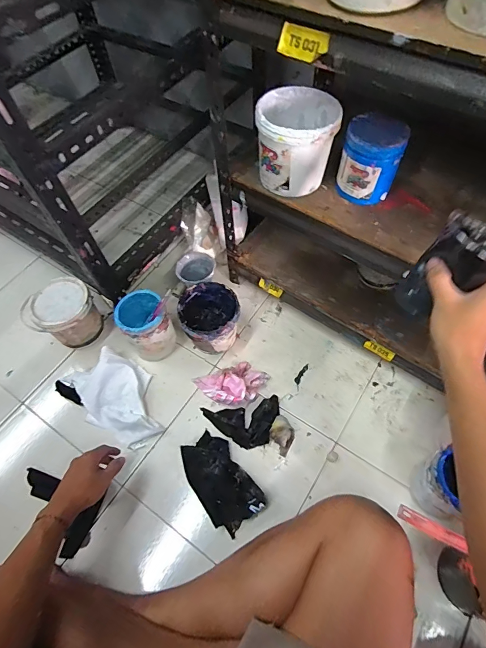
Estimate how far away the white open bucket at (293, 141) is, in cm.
60.9
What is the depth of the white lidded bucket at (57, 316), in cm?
84.7
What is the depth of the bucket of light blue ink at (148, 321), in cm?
81.3
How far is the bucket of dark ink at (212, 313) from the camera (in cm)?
84.7
